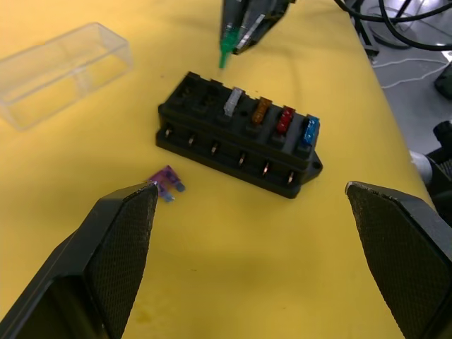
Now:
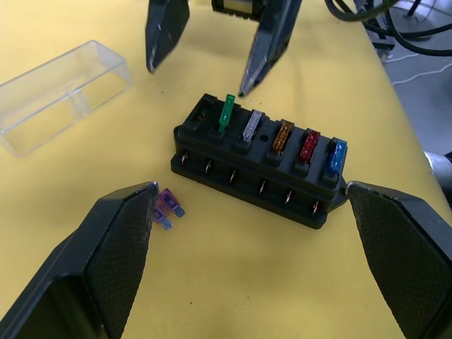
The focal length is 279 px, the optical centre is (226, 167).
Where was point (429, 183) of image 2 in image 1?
[403, 169]
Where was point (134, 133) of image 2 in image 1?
[135, 112]
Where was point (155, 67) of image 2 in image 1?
moved
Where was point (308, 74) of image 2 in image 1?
[299, 67]
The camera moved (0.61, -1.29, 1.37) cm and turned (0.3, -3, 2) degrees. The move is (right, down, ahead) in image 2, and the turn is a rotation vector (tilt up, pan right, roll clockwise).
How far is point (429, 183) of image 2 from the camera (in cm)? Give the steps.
Match in image 1: (403, 169)
Lens distortion: small
Corrected for the turn = (403, 169) rotated by (-0.3, 3, -2) degrees = (424, 164)
Shift in y = 164 - 183 = -19 px
Pixels from centre = 164 - 167 = -3 px
Depth = (focal length × move down - pixels from centre × move ahead) / shift = (279 × (-1.29) - (-3) × 1.37) / (-19) = (-359.91 - (-4.11)) / (-19) = -355.8 / (-19) = 18.7 cm
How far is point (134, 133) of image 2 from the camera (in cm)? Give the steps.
Match in image 1: (135, 112)
Lens distortion: small
Corrected for the turn = (135, 112) rotated by (-0.3, 3, -2) degrees = (149, 117)
Shift in y = 117 - 133 = -16 px
Pixels from centre = 117 - 167 = -50 px
Depth = (focal length × move down - pixels from centre × move ahead) / shift = (279 × (-1.29) - (-50) × 1.37) / (-16) = (-359.91 - (-68.5)) / (-16) = -291.41 / (-16) = 18.2 cm
